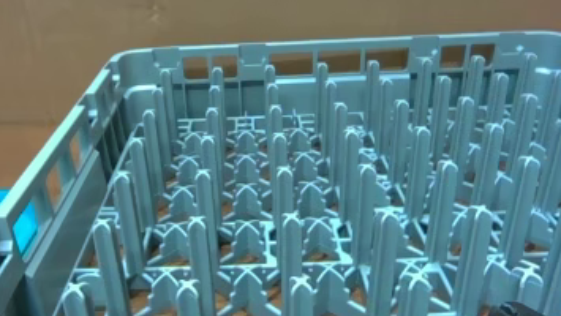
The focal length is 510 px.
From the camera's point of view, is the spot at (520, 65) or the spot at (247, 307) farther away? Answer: spot at (520, 65)
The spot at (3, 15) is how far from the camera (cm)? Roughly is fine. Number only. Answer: 56
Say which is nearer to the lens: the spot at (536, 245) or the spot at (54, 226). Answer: spot at (54, 226)
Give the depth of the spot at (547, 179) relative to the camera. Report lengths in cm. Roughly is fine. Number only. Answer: 47
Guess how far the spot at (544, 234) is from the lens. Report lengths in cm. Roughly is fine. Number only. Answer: 39
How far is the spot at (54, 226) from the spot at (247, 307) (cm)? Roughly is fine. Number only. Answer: 14
